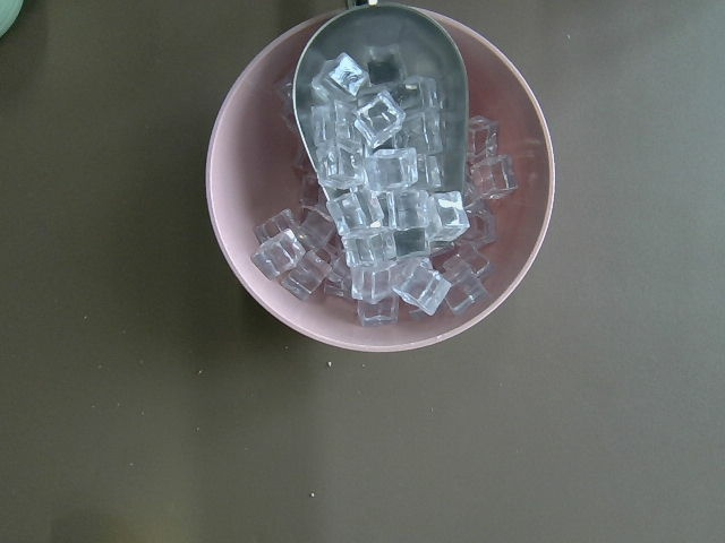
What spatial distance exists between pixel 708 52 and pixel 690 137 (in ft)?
0.216

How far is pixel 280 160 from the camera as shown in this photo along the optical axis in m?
0.368

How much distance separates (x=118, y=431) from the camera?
1.301 ft

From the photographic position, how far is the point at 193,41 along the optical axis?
0.399m

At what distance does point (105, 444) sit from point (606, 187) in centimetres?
42.4

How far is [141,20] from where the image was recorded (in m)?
0.399

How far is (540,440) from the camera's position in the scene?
0.391 m

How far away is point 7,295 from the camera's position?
39.9 cm

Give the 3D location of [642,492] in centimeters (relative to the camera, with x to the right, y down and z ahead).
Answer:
(20.8, 16.7, 39.0)

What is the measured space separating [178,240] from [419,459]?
0.806 feet

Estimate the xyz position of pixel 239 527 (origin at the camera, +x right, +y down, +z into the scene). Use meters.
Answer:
(-0.094, 0.195, 0.395)

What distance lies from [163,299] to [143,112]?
0.470ft

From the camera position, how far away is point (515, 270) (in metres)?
0.302

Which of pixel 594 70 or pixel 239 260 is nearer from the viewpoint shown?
pixel 239 260

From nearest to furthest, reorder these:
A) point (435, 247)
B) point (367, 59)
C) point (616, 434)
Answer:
1. point (367, 59)
2. point (435, 247)
3. point (616, 434)

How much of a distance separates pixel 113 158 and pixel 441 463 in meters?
0.338

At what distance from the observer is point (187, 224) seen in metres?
0.397

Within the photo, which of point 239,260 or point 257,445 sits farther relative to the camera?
point 257,445

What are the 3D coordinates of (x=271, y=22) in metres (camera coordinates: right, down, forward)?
(-0.071, -0.189, 0.399)

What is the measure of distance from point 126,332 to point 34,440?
109 mm

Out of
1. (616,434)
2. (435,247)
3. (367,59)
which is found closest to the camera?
(367,59)

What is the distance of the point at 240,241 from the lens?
323 mm
